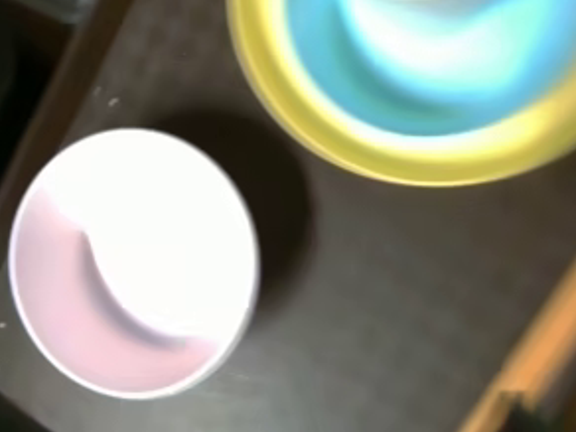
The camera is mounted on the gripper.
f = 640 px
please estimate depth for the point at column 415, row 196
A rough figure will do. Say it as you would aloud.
Thirty centimetres.
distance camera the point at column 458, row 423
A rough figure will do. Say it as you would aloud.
Thirty centimetres.
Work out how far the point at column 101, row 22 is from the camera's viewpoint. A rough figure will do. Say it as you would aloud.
Thirty-two centimetres.
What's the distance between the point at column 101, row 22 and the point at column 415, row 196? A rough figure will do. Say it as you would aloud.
Eighteen centimetres.
